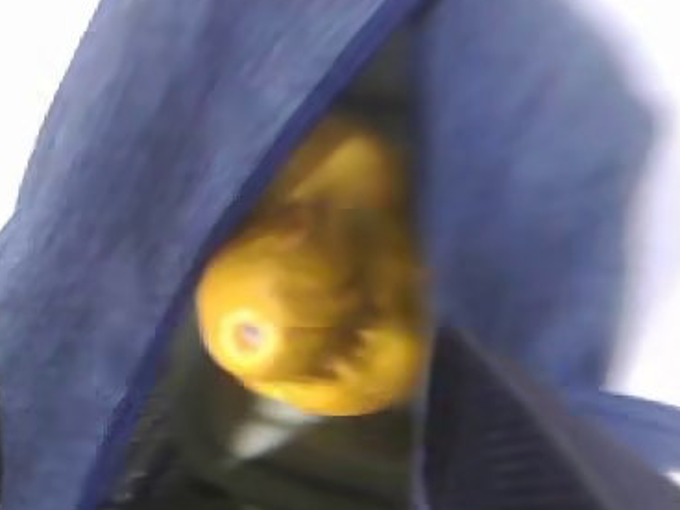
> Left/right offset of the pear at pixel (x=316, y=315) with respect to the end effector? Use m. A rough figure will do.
Something like 0.02 m to the right.
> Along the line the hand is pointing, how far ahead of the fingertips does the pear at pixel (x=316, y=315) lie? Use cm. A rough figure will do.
Still 5 cm.
